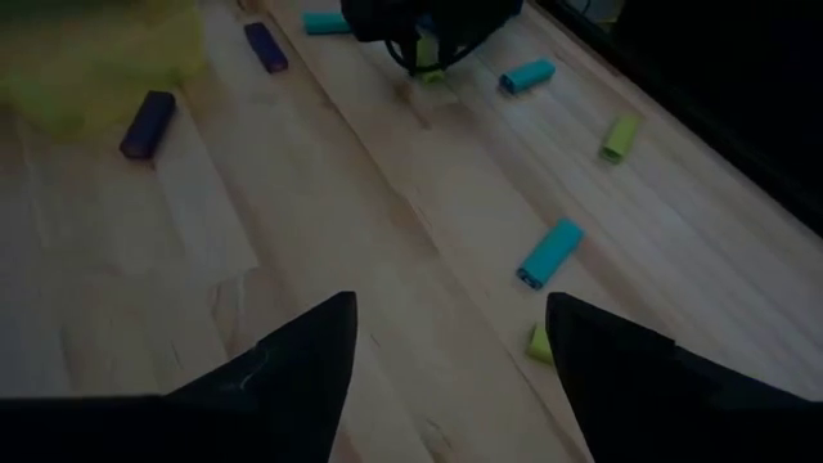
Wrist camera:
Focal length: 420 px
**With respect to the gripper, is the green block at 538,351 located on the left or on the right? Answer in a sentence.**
It's right for the green block at 538,351.

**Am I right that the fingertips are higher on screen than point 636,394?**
Yes.

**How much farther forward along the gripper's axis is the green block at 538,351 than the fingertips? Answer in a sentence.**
That'd be 0.174 meters.

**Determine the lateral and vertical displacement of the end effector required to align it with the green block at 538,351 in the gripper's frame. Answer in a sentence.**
The gripper should go 0.084 meters to the right and 0.143 meters down.

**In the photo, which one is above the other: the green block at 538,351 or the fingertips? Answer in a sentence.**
The fingertips appear above the green block at 538,351 in the photo.

